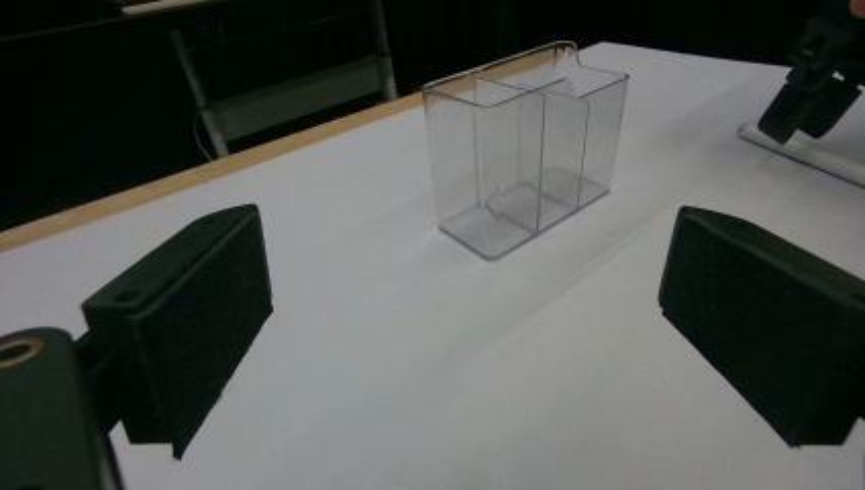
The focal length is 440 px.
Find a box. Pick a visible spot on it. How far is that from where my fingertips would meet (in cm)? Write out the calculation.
Where the fingertips would meet: at (472, 253), depth ≈ 11.2 cm
Box: at (529, 143), depth ≈ 25.6 cm
Forward = object depth - fingertip depth = 25.6 - 11.2 = 14.4 cm
Right of the fingertips ≈ 4.6 cm
Down from the fingertips ≈ -6.1 cm
Total distance = √(forward² + right² + down²) = √(14.4² + 4.6² + (-6.1)²) = 16.3 cm
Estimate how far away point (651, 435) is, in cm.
18.3
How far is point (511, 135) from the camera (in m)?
0.245
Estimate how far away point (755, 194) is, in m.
0.315
